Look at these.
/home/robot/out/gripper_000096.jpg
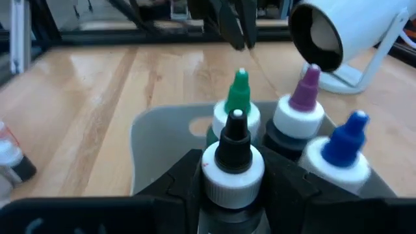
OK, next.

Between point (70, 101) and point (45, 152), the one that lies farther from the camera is point (70, 101).
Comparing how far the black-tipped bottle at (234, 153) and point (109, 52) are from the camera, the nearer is the black-tipped bottle at (234, 153).
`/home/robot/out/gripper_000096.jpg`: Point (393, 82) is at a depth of 35.3 cm.
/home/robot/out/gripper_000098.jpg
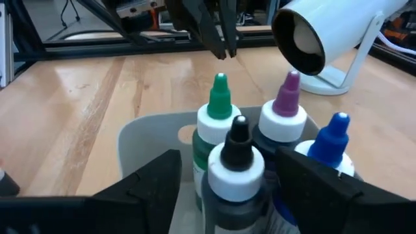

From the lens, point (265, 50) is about 48.1 cm away.
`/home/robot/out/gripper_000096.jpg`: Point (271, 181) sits 8.4 cm from the camera.
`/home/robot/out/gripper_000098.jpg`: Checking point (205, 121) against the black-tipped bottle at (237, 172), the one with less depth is the black-tipped bottle at (237, 172).
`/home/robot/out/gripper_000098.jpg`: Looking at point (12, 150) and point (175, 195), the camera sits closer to point (175, 195).
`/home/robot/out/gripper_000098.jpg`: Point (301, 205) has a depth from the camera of 8.3 cm.
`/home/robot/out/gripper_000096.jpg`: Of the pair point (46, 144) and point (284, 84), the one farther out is point (284, 84).
